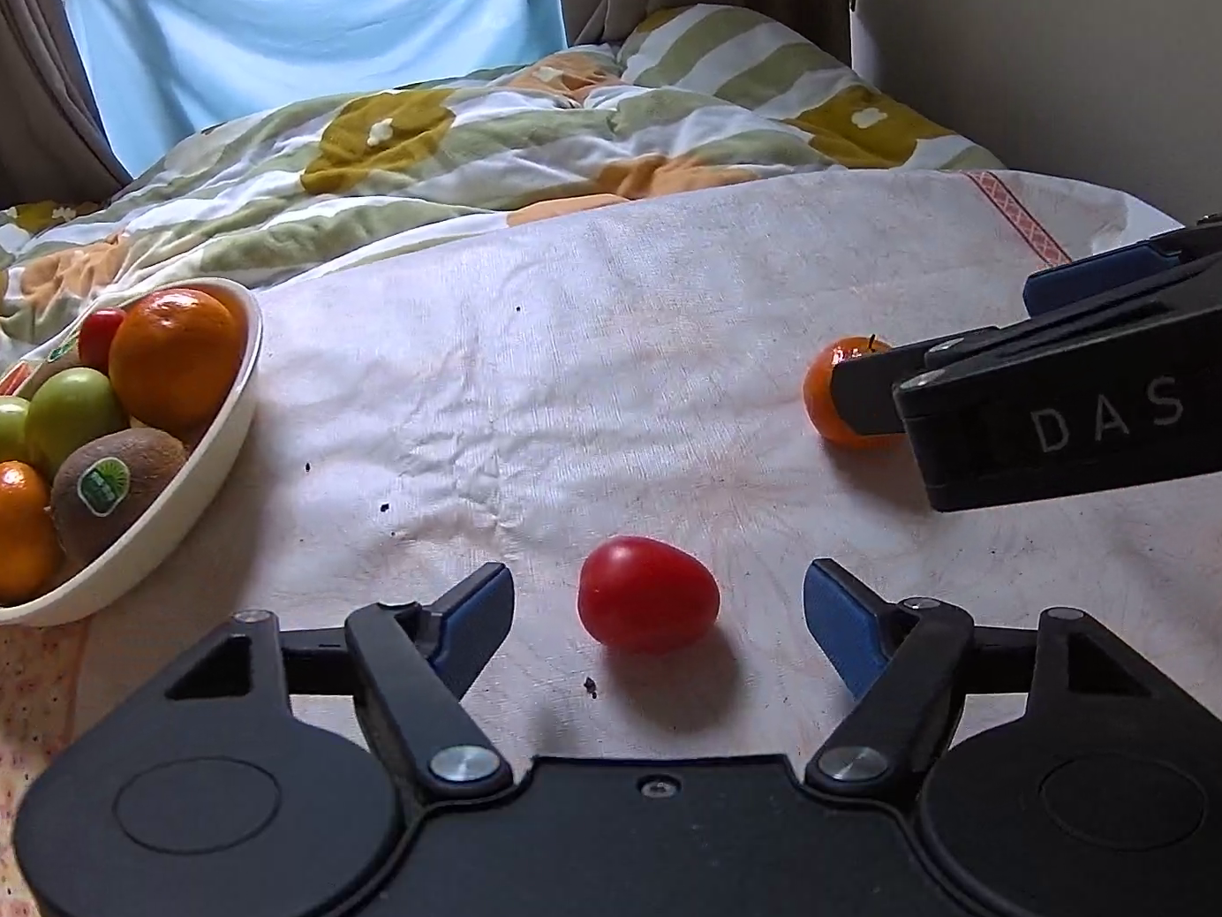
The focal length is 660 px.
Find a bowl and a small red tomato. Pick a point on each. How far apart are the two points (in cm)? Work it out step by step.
Bowl: at (162, 527), depth: about 17.2 cm
Small red tomato: at (642, 599), depth: about 15.7 cm
Offset in the image plane: about 16.2 cm
Depth offset = 17.2 - 15.7 = 1.5 cm
Straight-line distance = sqrt(offset in the image plane^2 + depth offset^2) = sqrt(16.2^2 + 1.5^2) = 16.3 cm
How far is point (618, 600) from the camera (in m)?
0.157
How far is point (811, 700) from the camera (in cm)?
15.7
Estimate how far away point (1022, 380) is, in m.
0.085
